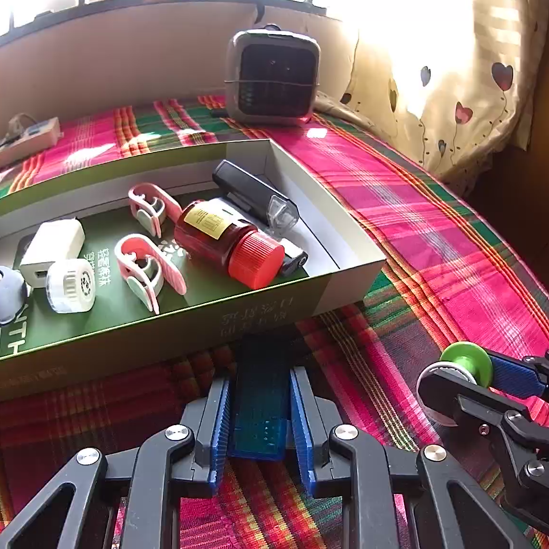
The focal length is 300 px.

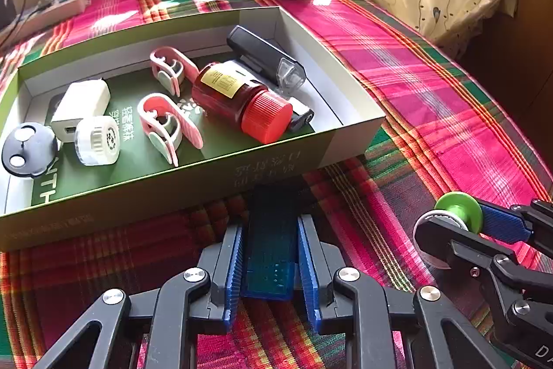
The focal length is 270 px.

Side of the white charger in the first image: left.
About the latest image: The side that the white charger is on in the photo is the left.
